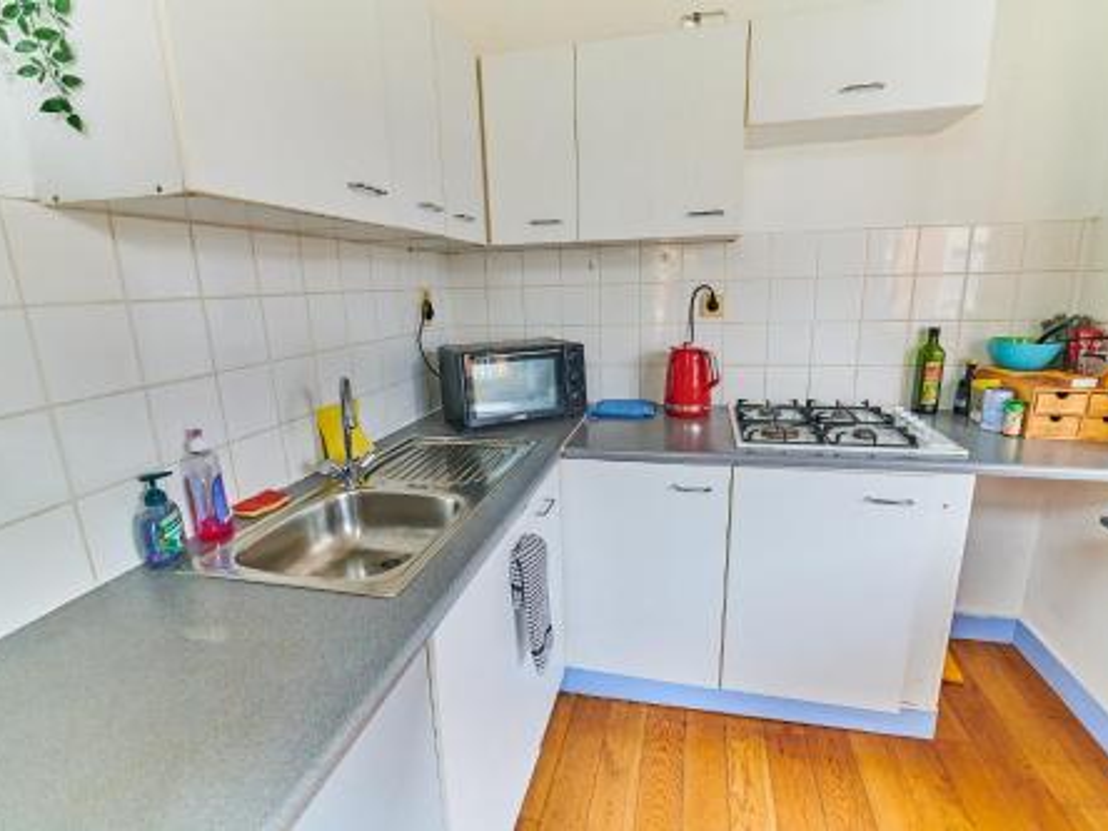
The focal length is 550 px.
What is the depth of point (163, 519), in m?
0.981
